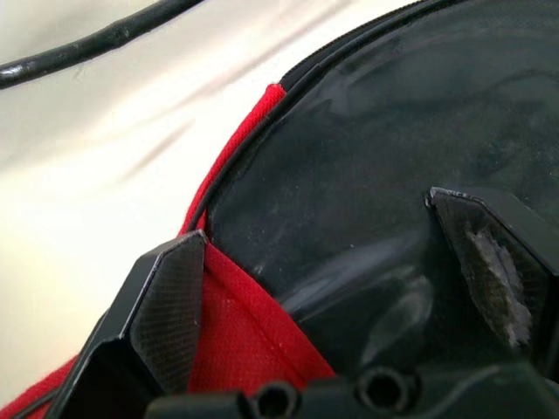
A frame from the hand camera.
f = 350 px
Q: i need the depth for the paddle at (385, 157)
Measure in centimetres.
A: 10.9 cm
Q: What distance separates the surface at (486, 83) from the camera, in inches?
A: 4.3 in
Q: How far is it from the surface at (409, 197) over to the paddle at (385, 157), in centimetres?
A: 1.5 cm
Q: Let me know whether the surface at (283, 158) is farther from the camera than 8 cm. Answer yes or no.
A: yes
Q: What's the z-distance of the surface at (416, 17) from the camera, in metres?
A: 0.116 m
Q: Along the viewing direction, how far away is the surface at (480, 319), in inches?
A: 3.5 in
